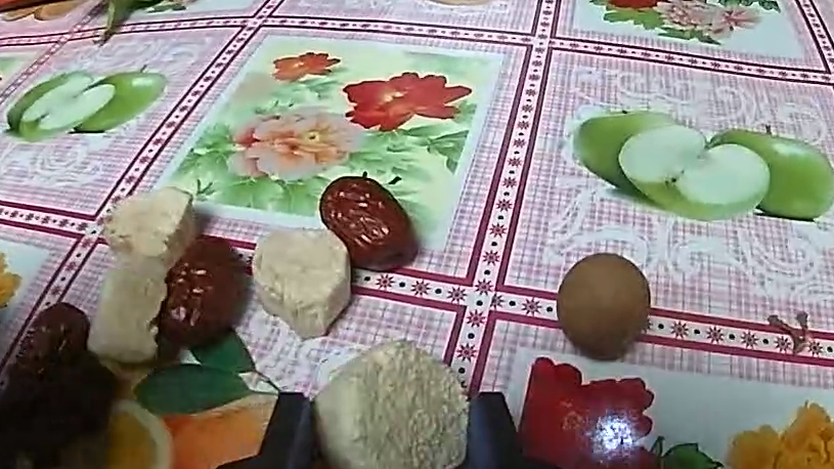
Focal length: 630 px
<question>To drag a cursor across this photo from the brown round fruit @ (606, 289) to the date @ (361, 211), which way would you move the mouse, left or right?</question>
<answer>Left</answer>
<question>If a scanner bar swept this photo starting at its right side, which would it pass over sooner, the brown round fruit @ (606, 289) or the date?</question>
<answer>The brown round fruit</answer>
